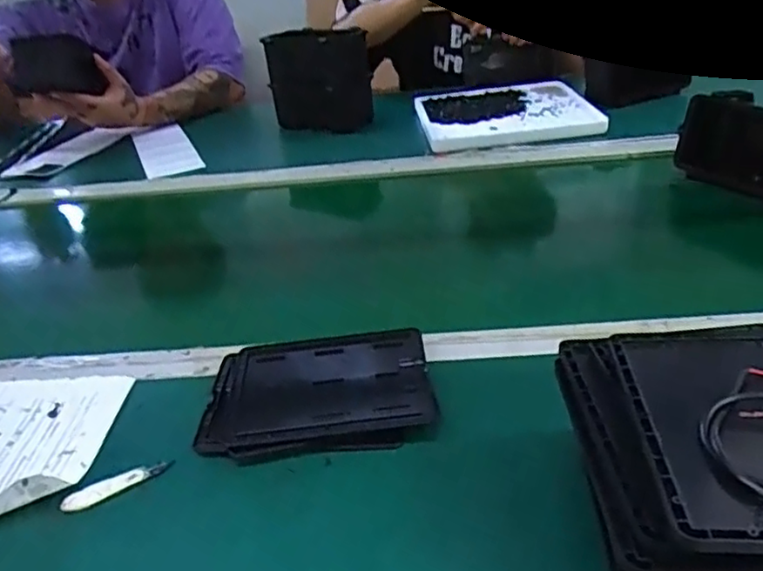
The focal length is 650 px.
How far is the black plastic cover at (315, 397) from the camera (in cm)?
53.9
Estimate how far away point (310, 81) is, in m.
1.091
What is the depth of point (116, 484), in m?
0.474
